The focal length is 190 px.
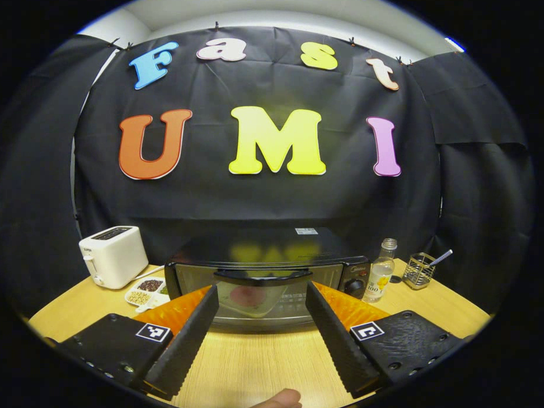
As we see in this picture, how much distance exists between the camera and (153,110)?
0.528 metres

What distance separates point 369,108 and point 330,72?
259 mm

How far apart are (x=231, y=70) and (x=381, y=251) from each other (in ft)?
2.854

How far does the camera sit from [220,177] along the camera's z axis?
0.587 metres

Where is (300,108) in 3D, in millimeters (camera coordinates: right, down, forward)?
(112, -406, 615)

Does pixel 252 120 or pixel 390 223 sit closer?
pixel 252 120

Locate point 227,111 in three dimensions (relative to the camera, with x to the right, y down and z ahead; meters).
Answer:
(-0.154, -0.372, 0.579)

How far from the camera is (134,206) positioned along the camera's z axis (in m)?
0.547

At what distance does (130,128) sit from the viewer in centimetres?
50.8

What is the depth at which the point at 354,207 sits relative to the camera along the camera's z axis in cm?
64.7

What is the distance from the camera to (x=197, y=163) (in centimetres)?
57.4

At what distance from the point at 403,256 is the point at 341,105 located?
0.817m

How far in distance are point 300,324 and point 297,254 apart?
0.161 metres

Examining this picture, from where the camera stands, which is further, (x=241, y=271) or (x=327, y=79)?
(x=327, y=79)

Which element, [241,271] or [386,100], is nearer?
[241,271]

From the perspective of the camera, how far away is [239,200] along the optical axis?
600 millimetres

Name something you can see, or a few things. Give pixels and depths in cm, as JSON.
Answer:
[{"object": "oven door", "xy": [260, 297], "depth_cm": 26.0}]

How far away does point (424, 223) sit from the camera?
70.3 centimetres
